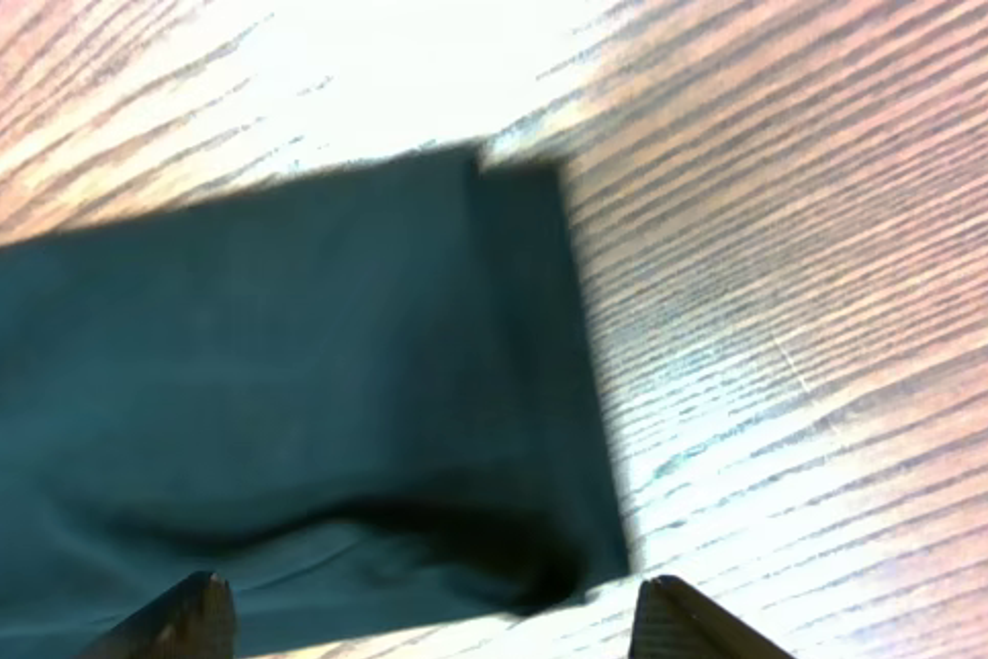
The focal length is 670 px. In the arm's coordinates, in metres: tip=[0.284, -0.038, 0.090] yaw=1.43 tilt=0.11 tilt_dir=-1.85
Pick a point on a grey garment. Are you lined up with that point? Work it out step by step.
Grey garment: at (254, 387)
Spot straight below the gripper: (471, 349)
Offset right in the picture ≈ -0.064 m
Offset up in the picture ≈ -0.016 m
Picture right, in the arm's axes = (cos(yaw), sin(yaw)) = (cos(1.43), sin(1.43)) = (0.140, 0.990)
Picture up, in the arm's axes = (-sin(yaw), cos(yaw)) = (-0.990, 0.140)
Move = offset right × picture right + offset up × picture up = -0.064 × (0.140, 0.990) + (-0.016) × (-0.990, 0.140) = (0.007, -0.066) m
Goal = tip + move = (0.284, -0.038) + (0.007, -0.066) = (0.291, -0.104) m
Distance to move = √(0.007² + (-0.066)²) = 0.066 m
Lined up (within 0.02 m)? 0.066 ≥ 0.02, so no
